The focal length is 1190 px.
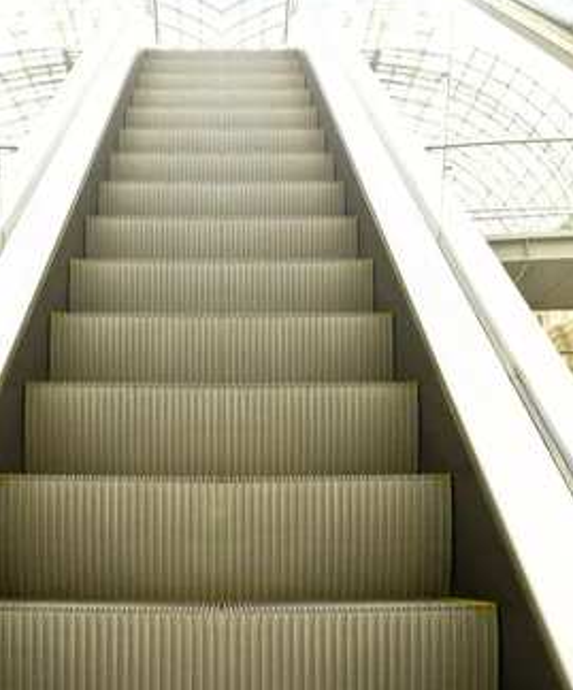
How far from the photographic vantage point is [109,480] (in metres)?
3.52

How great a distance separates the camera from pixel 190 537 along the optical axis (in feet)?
11.4

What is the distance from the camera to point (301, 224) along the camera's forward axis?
5.83 meters

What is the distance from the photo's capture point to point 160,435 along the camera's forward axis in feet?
13.2

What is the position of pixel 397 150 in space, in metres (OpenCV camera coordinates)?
(0.49, -0.85, 5.22)

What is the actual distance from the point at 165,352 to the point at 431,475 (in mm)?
1378

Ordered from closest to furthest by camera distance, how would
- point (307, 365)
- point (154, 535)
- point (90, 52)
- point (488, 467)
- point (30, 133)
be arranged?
1. point (488, 467)
2. point (154, 535)
3. point (307, 365)
4. point (30, 133)
5. point (90, 52)

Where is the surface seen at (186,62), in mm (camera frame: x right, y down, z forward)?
(-904, -2554, 10628)

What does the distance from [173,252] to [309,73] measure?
4239 millimetres

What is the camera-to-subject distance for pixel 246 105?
356 inches

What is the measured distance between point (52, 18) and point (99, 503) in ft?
62.4

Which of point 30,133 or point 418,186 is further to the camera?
point 30,133

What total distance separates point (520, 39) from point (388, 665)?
3.38 meters

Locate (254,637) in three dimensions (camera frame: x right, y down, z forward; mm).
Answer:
(-81, 715, 3004)

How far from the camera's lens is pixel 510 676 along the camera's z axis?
9.52ft

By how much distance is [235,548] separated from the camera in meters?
3.46

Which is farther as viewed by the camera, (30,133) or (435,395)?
(30,133)

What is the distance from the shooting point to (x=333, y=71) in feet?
25.6

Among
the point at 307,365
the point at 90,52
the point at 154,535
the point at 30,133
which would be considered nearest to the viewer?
the point at 154,535

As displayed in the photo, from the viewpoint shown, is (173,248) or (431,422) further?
(173,248)

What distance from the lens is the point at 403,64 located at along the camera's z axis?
150ft

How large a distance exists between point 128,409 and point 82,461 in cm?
23

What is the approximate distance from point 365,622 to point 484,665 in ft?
0.99
